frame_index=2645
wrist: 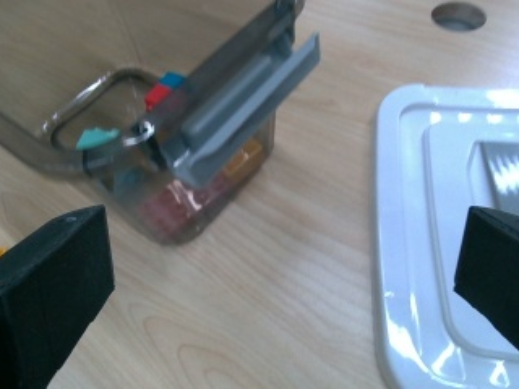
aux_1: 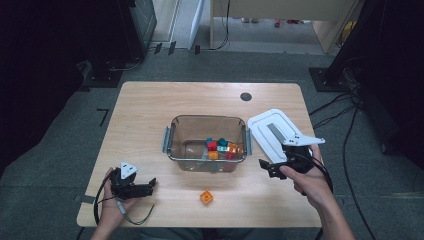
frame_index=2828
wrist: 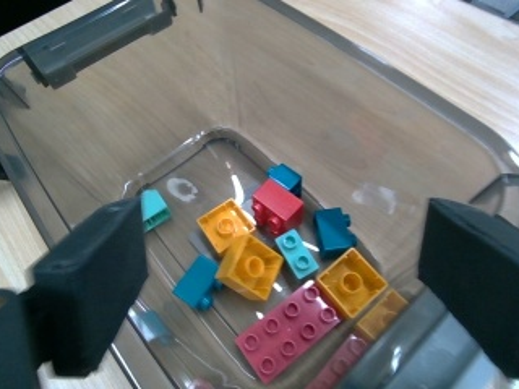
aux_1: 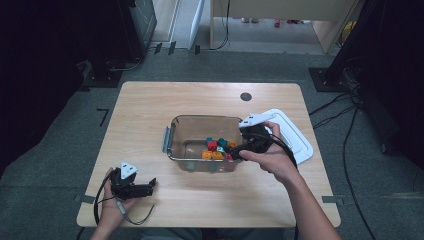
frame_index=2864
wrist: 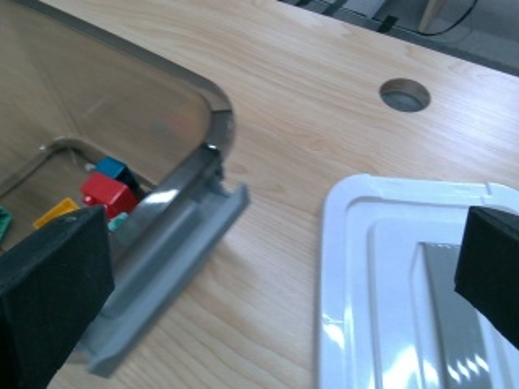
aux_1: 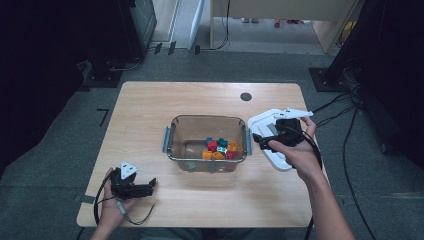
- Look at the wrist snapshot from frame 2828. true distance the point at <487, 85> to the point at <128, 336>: 37 centimetres.
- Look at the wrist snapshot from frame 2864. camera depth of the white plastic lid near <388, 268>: 25 centimetres.
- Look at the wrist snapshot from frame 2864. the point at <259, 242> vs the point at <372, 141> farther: The point at <372, 141>.
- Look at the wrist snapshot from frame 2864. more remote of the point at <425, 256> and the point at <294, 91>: The point at <294, 91>.
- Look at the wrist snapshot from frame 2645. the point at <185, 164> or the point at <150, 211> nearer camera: The point at <185, 164>.
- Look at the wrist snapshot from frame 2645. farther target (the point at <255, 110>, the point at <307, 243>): The point at <307, 243>.
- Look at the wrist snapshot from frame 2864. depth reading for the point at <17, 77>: 28 centimetres.
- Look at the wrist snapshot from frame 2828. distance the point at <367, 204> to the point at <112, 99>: 19 centimetres.
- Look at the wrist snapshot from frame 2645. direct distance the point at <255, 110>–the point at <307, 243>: 12 centimetres.
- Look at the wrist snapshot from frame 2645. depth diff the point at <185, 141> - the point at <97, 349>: -7 centimetres.
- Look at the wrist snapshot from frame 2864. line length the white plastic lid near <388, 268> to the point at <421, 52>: 27 centimetres.
